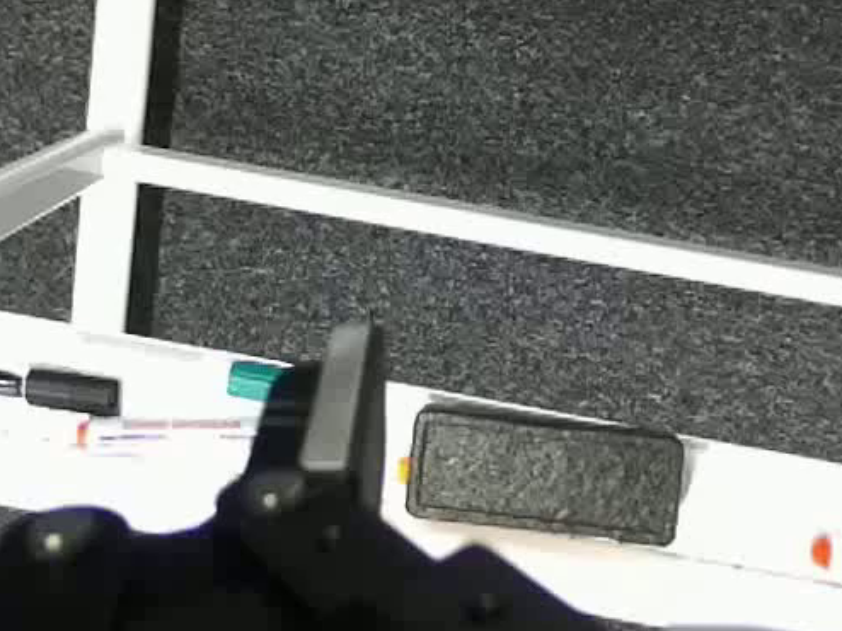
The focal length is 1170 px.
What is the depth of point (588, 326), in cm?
138.4
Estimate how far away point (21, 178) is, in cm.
100.3
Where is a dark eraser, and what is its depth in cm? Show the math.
Location: (512, 469)
Edge pixels: (411, 457), (682, 489)
Span in pixels = √((682 - 411)² + (489 - 457)²) = 273 px
True span ≈ 12.5 cm
Depth = focal length × true span / span in pixels = 1170 × 12.5 / 273 = 53.6 cm
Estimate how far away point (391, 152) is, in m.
1.34
